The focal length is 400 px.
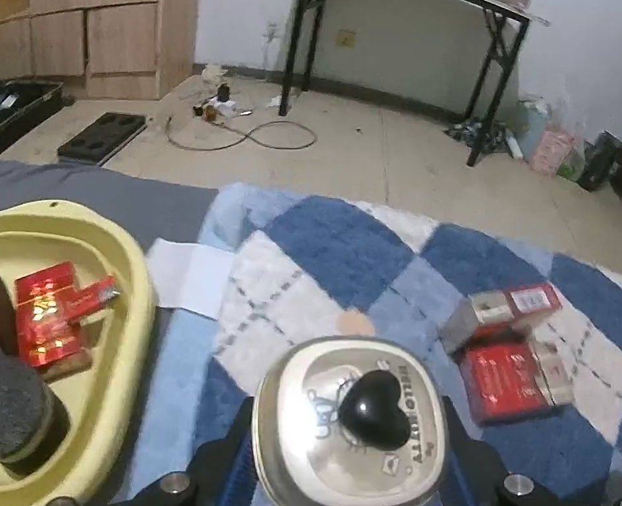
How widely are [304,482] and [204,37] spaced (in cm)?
212.7

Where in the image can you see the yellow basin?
[19,503]

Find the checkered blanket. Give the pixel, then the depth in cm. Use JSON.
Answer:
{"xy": [321, 239], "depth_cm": 35.3}

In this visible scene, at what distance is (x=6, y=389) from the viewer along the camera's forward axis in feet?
0.634

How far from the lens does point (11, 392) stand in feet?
0.634

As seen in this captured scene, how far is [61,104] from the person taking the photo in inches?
58.88

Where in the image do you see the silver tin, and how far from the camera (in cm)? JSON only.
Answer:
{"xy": [348, 431], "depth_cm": 8.0}

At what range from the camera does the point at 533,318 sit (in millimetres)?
261

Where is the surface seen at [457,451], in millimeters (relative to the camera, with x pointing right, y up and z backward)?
(33, -45, -80)

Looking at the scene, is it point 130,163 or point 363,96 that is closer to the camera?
point 130,163

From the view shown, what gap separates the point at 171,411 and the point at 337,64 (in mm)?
1901

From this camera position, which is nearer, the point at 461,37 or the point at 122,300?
the point at 122,300

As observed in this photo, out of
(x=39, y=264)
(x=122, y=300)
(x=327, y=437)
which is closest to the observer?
(x=327, y=437)

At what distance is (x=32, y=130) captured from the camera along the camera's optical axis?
4.448ft

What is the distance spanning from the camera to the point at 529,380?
255mm

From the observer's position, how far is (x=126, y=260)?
0.916 ft

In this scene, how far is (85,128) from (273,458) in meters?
1.544

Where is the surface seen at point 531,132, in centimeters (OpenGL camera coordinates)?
(103.5, 60.8, -166.9)

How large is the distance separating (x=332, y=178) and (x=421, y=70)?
919mm

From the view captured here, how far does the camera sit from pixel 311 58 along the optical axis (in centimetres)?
178.2
